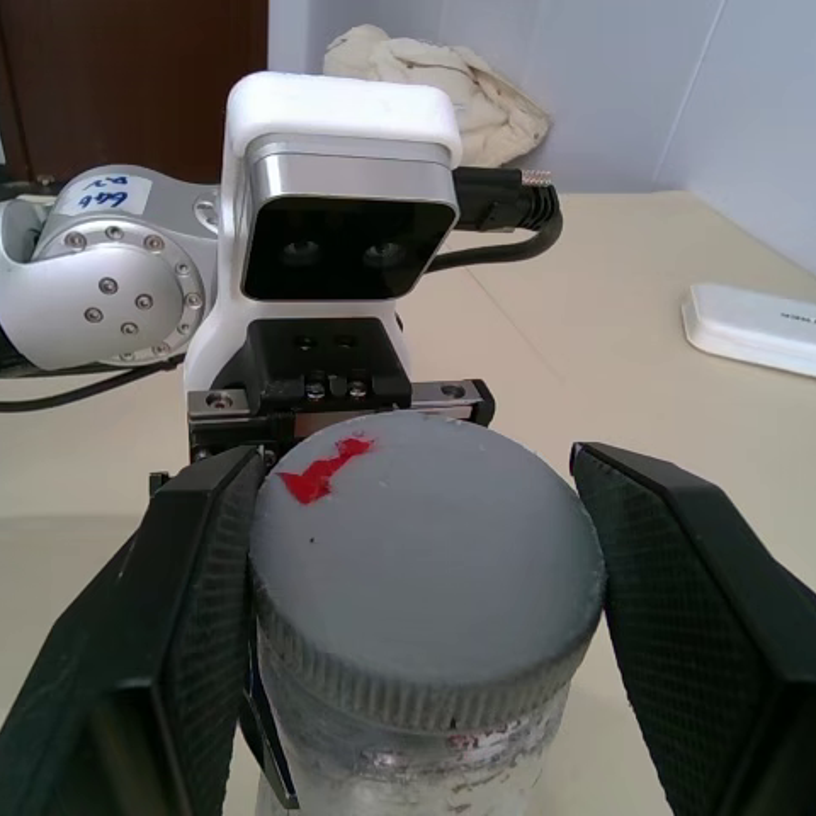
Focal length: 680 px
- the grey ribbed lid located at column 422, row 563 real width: 4.5 centimeters
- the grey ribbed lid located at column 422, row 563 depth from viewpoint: 8.6 centimeters
